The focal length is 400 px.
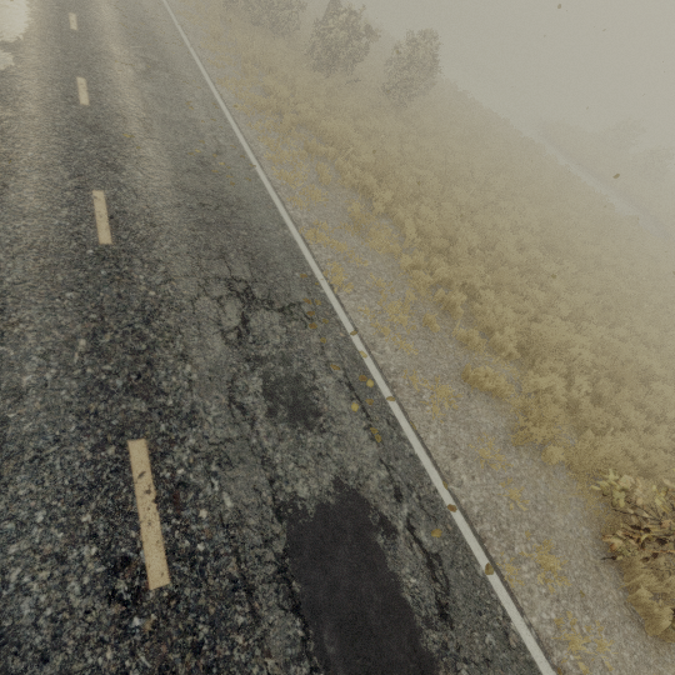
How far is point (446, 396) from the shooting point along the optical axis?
6979 mm

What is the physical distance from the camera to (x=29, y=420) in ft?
13.5

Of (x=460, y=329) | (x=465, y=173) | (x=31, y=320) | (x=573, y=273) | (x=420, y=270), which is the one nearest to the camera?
(x=31, y=320)

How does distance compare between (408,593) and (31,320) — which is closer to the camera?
(408,593)

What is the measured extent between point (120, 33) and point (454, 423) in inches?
606

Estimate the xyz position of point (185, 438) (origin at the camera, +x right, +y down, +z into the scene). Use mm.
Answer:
(-1773, 1169, 4604)

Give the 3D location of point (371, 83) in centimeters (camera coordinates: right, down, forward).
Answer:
(170, -1281, 2012)

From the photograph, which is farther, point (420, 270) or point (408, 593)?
point (420, 270)

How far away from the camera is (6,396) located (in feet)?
13.8

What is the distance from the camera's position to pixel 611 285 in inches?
498

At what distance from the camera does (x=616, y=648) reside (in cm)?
515

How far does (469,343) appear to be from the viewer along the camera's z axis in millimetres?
8313

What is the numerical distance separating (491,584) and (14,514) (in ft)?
17.0

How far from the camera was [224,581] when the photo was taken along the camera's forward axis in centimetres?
382

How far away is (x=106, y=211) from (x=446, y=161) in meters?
13.8

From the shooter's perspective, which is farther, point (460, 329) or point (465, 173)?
point (465, 173)

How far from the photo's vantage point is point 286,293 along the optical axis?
7063mm

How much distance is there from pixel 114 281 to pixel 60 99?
5.96 meters

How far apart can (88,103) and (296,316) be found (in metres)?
7.34

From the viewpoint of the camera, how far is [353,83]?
19.3 m

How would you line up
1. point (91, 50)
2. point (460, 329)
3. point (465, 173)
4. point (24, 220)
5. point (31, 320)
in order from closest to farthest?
point (31, 320) < point (24, 220) < point (460, 329) < point (91, 50) < point (465, 173)

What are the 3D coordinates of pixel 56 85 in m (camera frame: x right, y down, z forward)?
(-6.43, -5.76, 8.90)

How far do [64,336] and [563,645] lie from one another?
7.14 metres
